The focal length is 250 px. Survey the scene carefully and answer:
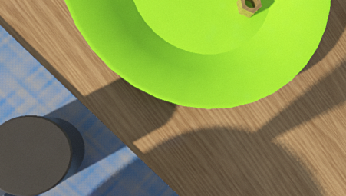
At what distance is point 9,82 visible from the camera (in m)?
0.178

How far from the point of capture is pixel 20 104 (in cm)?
17.7

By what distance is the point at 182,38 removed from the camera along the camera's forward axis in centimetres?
19.1

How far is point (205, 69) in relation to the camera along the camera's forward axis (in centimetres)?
18.5

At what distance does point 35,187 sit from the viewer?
143 mm

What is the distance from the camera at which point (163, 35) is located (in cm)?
19.0

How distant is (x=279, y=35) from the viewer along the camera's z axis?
0.193 metres

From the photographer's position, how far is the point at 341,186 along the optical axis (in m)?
0.194

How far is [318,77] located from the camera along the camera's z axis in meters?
0.203
